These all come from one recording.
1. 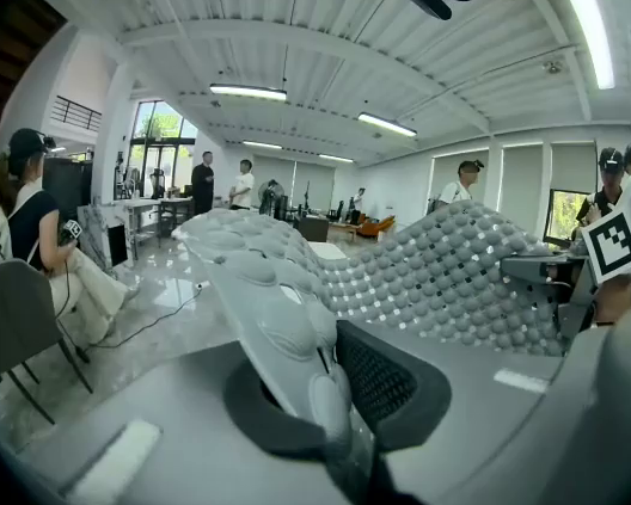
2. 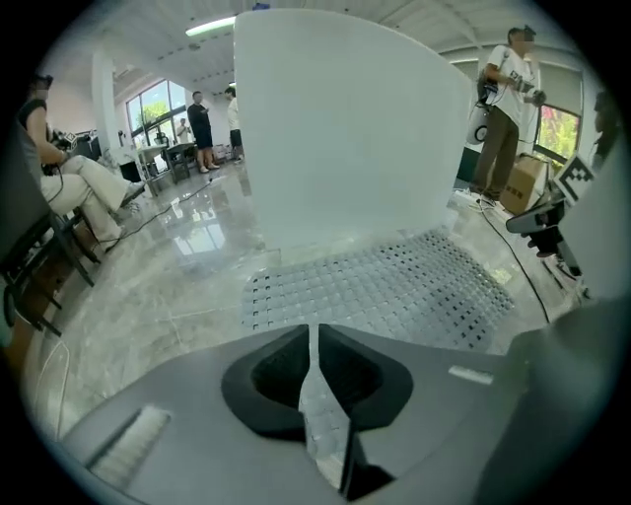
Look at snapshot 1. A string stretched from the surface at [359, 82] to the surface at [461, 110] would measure 1.6 m.
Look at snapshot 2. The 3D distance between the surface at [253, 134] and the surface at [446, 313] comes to 0.5 m.
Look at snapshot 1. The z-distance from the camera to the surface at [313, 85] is 2.2 m.
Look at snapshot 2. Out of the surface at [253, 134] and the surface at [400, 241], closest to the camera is the surface at [253, 134].
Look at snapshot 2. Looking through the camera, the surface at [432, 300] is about 0.3 m away.
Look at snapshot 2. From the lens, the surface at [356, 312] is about 0.3 m away.
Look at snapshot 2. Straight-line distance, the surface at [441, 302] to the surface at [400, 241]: 0.2 m.
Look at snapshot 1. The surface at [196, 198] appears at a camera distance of 3.0 m.
